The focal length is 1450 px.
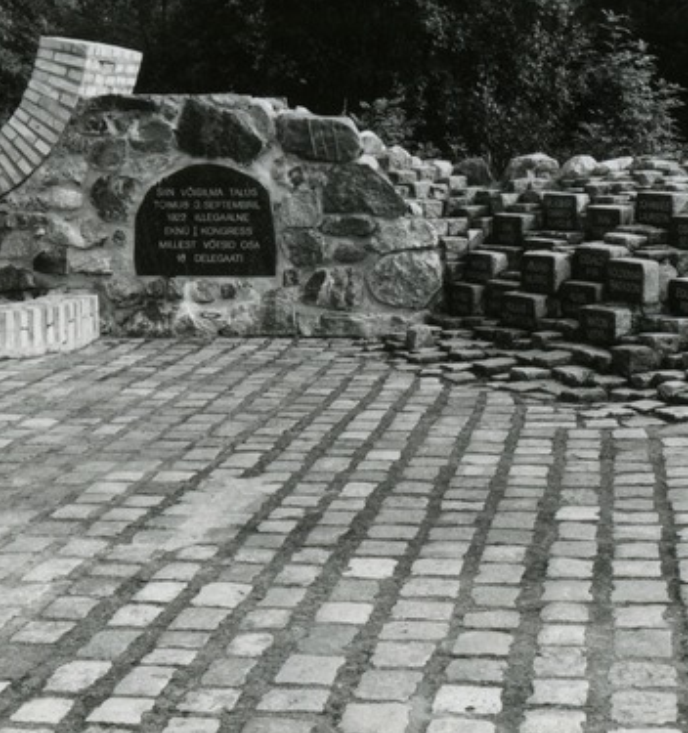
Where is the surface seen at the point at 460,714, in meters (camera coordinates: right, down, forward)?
(0.27, 0.80, 3.50)

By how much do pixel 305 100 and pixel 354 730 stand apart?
1777cm

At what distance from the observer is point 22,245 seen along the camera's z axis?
942 cm

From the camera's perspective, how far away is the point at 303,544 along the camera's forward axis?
4864 mm

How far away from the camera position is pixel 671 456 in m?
6.04

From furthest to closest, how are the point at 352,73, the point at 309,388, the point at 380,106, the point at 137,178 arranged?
the point at 352,73 > the point at 380,106 > the point at 137,178 > the point at 309,388

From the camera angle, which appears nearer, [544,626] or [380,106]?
[544,626]

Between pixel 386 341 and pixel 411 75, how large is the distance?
38.0 ft

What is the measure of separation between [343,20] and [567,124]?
363 centimetres

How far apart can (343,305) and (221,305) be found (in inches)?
30.8

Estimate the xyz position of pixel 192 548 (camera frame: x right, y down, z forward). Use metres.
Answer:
(-0.50, 0.59, 4.82)

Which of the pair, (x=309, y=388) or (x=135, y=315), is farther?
(x=135, y=315)

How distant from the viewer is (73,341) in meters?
8.83

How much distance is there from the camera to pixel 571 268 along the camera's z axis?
8657 millimetres

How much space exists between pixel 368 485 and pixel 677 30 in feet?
64.5

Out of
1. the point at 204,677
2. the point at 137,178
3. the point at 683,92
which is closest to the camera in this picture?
the point at 204,677

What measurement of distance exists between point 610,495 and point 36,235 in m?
5.12

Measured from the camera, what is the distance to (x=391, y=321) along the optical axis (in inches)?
367

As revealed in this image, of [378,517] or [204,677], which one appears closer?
[204,677]

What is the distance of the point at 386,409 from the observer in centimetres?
710

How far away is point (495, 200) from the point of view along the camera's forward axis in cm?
974

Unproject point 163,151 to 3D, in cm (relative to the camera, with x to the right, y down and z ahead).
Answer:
(-117, -139, 927)

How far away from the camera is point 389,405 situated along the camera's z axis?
7.19 meters
